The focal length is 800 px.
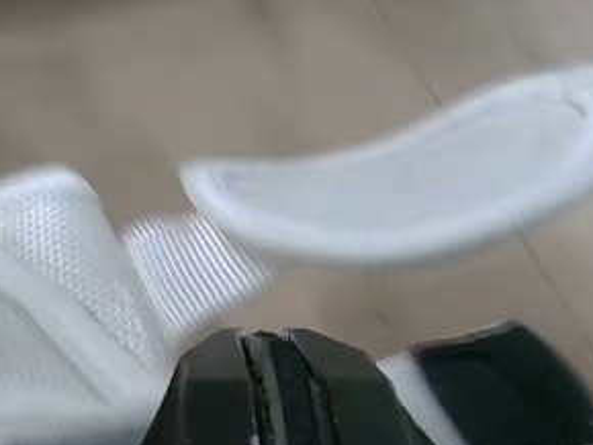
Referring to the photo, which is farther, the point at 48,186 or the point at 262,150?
the point at 262,150

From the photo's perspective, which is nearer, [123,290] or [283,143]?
[123,290]

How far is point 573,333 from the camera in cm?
18.1

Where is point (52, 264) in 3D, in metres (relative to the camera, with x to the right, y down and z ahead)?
(-0.036, 0.006, 0.113)

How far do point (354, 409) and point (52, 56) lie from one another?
0.148m

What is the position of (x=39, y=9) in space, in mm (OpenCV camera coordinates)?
(-65, -54, 198)

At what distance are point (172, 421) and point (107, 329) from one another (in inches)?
1.76

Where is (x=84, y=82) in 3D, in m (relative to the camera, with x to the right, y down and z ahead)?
(-0.051, -0.033, 0.189)

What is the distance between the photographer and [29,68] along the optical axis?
0.187m

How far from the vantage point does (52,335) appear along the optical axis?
0.103 metres

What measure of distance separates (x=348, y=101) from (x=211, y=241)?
85 millimetres

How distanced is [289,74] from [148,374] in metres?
0.117

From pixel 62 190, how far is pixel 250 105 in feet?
0.272

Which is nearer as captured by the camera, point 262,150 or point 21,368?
point 21,368

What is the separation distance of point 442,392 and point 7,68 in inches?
5.01

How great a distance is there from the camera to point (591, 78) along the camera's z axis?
143 millimetres

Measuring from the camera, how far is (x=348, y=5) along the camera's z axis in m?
0.223

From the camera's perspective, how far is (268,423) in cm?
6.8

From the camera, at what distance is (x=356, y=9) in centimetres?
22.3

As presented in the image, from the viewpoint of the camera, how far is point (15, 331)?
0.101 meters

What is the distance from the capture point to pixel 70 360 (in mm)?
101
